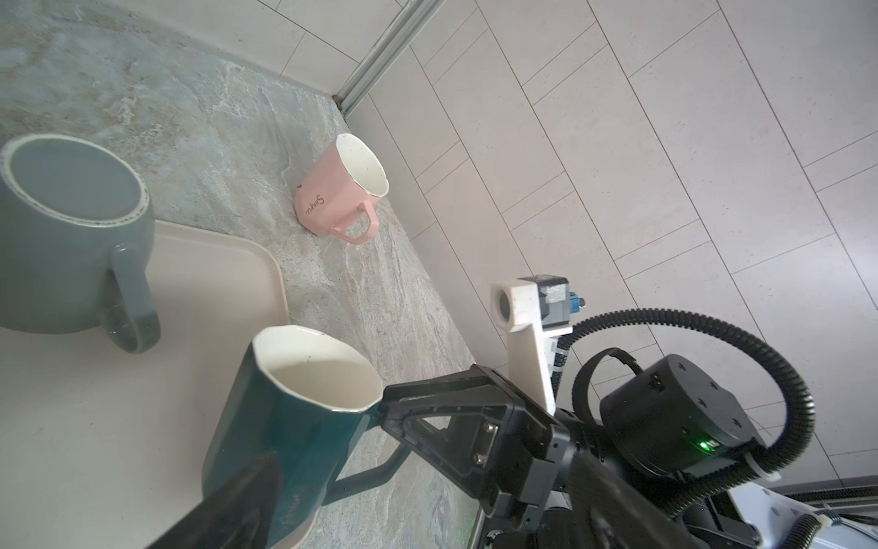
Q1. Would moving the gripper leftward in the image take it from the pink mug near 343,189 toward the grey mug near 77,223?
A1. Yes

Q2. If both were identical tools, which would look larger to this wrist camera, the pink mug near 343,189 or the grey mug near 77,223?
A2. The grey mug

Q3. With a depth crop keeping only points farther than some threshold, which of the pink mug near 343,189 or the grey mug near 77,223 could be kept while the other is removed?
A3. The pink mug

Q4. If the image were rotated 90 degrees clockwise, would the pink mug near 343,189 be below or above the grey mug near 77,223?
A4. Below

